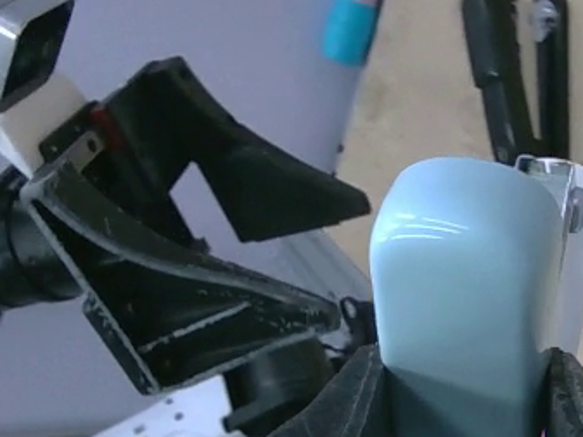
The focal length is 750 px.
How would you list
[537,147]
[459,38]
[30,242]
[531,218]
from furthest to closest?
1. [459,38]
2. [537,147]
3. [30,242]
4. [531,218]

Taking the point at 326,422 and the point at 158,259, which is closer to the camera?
the point at 326,422

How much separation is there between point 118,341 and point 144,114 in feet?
0.374

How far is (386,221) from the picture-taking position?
0.114 meters

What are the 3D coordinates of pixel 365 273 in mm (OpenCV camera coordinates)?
(70, 51, 702)

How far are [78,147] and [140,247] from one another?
0.212 feet

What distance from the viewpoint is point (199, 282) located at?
0.315m

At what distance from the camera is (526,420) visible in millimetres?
126

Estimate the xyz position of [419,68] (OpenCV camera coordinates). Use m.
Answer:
(0.110, -0.129, 0.647)

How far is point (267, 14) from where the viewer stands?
75.0 cm

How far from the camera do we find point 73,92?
360 mm

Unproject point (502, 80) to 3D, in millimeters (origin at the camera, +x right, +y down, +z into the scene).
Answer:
(130, -87, 458)

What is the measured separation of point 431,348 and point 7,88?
242 mm

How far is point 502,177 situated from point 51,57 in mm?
263

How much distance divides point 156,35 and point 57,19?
0.413 meters

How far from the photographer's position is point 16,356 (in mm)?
812

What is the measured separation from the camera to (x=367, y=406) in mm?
115

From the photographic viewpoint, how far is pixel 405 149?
65.6 centimetres

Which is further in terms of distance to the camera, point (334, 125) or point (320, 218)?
point (334, 125)

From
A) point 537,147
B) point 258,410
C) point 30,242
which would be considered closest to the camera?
point 30,242

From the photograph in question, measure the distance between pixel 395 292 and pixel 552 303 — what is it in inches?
1.04

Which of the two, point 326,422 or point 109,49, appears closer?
point 326,422

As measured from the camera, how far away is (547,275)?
110mm
